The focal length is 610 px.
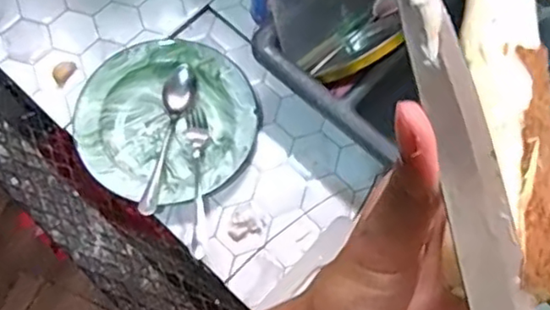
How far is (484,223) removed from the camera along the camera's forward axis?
18.9 cm

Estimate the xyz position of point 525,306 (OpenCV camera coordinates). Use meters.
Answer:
(0.080, 0.048, 0.194)

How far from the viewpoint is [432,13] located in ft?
0.58

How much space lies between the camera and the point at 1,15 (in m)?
0.79

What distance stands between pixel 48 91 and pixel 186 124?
0.18 meters

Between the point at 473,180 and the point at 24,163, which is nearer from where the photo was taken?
the point at 473,180

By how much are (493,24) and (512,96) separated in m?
0.04

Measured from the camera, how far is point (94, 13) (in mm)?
809

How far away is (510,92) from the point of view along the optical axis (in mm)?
227

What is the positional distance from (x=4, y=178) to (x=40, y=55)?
16.6cm

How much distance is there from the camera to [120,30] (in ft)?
2.66

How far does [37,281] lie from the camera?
1447 mm

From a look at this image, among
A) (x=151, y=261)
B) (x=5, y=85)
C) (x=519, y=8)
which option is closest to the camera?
(x=519, y=8)

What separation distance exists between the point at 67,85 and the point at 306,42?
0.31m

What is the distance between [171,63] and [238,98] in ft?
0.34

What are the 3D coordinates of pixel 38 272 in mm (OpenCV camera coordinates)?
(-559, 277, 1447)

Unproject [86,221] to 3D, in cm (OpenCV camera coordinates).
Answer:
(-22.3, 7.9, 72.3)

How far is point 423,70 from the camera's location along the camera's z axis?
17.9 centimetres

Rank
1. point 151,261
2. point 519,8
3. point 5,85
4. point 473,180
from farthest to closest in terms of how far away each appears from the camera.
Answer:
point 5,85
point 151,261
point 519,8
point 473,180

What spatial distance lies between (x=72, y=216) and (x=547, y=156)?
0.62 meters

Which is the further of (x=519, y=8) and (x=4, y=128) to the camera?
(x=4, y=128)

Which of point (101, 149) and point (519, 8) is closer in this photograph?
point (519, 8)

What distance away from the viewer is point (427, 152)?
177mm
